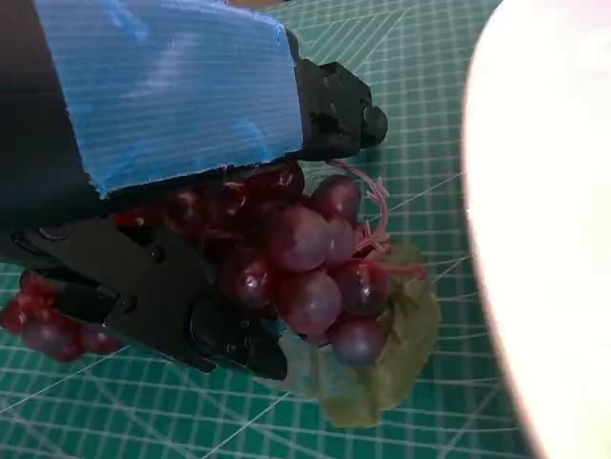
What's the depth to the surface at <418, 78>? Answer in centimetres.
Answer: 20.5 centimetres
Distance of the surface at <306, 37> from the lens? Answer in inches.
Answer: 10.2 inches
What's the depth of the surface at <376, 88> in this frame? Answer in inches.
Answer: 8.3 inches
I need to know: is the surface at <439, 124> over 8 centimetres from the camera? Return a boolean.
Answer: true
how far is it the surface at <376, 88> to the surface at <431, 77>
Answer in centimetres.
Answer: 2.9 centimetres
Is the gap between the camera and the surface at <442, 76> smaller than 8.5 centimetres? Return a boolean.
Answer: false
